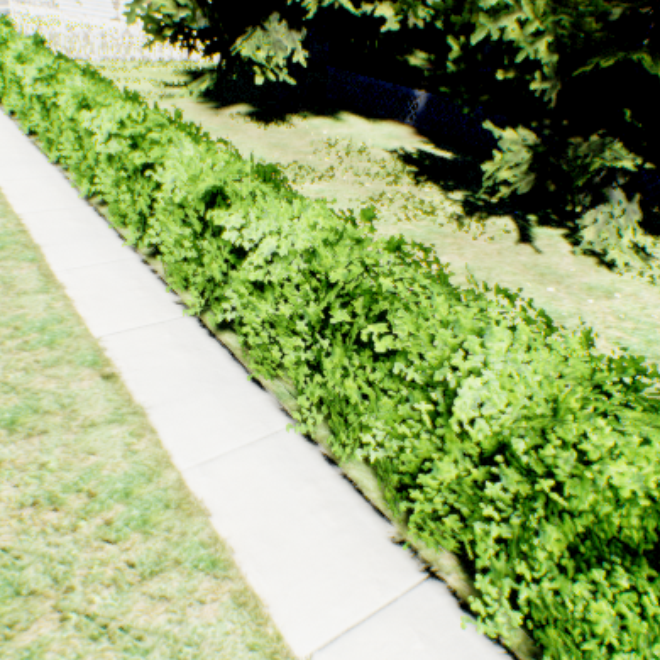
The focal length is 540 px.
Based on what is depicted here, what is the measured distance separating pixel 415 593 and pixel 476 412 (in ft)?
4.87

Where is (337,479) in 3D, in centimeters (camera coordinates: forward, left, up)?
(455, -6, -126)

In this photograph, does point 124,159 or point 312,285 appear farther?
point 124,159

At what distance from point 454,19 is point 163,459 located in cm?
823

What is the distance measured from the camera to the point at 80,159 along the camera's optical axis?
9.56m

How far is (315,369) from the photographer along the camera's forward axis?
5.18 m

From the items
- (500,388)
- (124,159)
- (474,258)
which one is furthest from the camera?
(474,258)

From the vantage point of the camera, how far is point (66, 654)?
10.3 ft

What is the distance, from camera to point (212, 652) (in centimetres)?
325

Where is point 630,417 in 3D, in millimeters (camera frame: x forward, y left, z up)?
(3245, -1745, -511)

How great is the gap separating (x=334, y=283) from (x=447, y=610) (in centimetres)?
244

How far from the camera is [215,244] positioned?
18.2 feet

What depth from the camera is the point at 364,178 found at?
40.6 ft

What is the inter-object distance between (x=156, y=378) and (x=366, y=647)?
3175mm

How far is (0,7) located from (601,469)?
53103mm

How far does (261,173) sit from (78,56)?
21.4 m

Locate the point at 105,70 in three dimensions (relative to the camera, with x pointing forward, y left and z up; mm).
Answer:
(21086, 8908, 10276)

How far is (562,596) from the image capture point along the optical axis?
10.1 ft

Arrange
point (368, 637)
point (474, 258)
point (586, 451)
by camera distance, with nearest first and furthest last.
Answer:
1. point (586, 451)
2. point (368, 637)
3. point (474, 258)

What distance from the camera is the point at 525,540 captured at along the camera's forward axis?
3.31 meters

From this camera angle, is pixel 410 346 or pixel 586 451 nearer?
pixel 586 451

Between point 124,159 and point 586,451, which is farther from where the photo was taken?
point 124,159

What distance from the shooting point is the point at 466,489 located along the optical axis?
350cm
